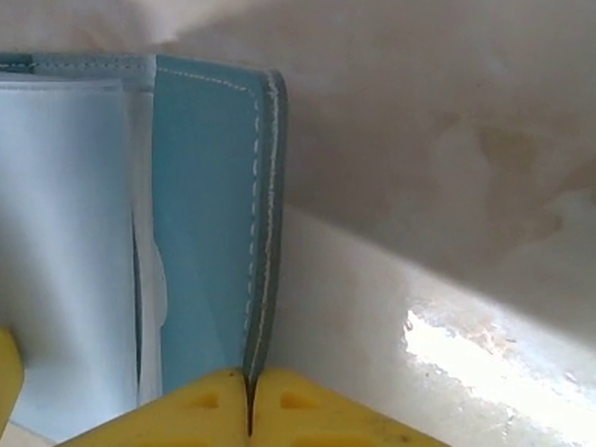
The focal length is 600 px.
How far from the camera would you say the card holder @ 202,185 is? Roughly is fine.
12 centimetres
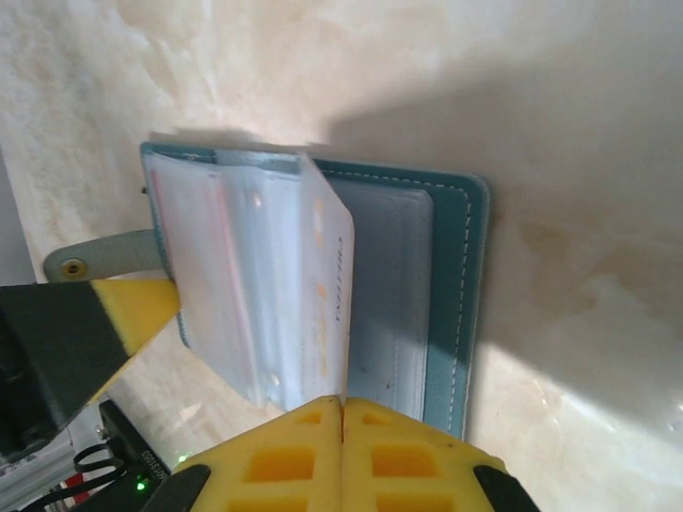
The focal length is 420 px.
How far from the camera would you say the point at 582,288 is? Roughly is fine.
8 centimetres
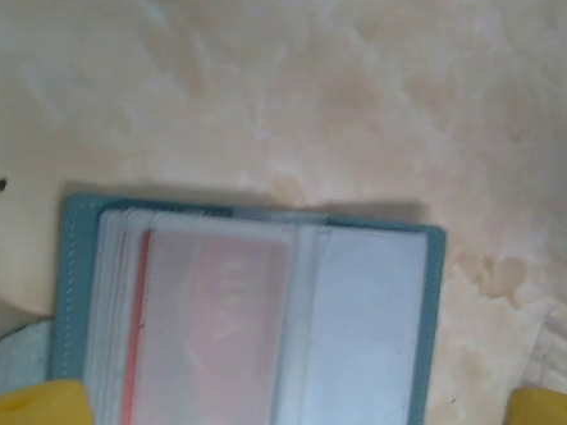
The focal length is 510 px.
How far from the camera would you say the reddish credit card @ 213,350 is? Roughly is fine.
18 centimetres
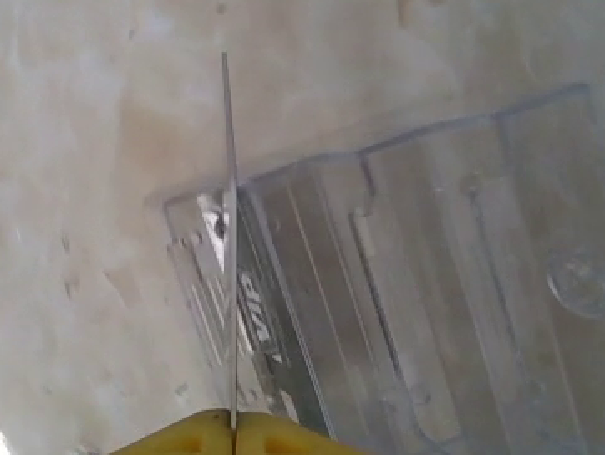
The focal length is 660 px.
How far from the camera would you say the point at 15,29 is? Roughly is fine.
21 centimetres
